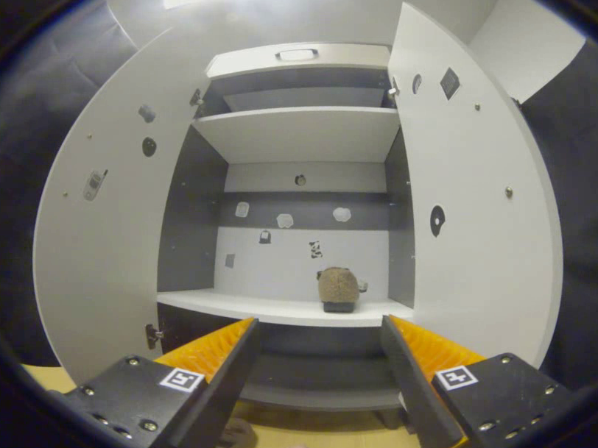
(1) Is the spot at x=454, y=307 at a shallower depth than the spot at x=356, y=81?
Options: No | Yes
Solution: Yes
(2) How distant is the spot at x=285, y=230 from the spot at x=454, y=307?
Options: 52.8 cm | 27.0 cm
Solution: 52.8 cm
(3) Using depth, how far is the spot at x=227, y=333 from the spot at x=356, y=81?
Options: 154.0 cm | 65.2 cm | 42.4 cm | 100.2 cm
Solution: 65.2 cm
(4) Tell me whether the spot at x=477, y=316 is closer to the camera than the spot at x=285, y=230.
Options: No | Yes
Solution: Yes
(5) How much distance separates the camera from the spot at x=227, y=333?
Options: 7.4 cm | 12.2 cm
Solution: 12.2 cm
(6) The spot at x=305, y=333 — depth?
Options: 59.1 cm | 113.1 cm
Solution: 59.1 cm
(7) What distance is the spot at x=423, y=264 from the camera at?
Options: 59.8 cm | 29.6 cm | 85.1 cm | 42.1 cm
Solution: 29.6 cm
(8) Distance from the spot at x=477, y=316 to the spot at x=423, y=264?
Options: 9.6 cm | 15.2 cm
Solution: 15.2 cm
